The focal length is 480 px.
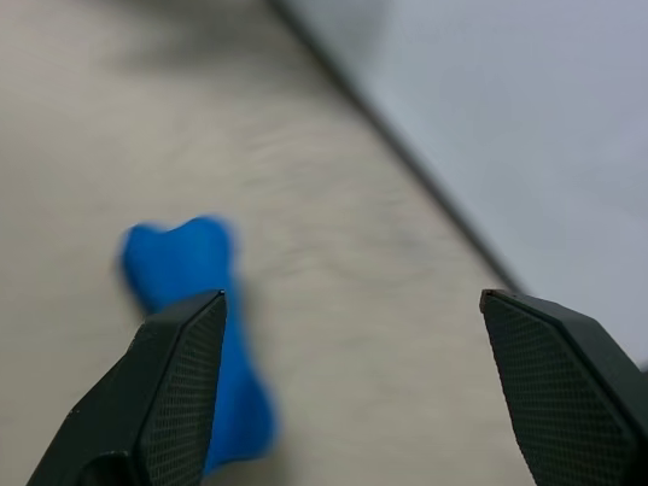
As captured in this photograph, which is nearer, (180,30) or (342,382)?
(342,382)

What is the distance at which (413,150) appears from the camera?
232 mm

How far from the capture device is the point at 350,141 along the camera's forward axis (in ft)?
0.743

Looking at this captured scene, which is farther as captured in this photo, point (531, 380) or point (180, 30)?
point (180, 30)

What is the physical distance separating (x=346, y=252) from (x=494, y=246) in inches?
2.79

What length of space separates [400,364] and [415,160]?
105mm

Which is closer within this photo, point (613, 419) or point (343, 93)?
point (613, 419)

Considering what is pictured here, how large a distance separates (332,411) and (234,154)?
0.358 feet

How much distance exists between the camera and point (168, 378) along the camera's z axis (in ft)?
0.218

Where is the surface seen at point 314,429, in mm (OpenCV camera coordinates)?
(-3, 58, 146)

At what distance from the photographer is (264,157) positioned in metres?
0.203

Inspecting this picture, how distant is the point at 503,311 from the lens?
0.314 ft

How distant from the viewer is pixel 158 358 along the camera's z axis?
0.069 m

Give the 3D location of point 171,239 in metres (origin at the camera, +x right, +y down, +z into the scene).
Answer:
(-0.048, -0.001, 0.148)

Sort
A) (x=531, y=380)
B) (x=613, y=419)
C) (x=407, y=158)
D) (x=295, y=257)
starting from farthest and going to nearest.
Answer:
(x=407, y=158) → (x=295, y=257) → (x=531, y=380) → (x=613, y=419)

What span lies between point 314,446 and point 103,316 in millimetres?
75

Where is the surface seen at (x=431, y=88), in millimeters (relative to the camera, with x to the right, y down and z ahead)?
(48, -69, 215)

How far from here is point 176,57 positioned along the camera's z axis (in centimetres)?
21.5

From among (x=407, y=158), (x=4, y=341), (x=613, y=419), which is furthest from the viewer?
(x=407, y=158)

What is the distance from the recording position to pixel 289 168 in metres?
0.205

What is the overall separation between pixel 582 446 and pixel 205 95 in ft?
0.627

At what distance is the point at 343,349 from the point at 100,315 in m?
0.080

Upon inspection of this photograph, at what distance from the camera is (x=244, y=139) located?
20.4 cm
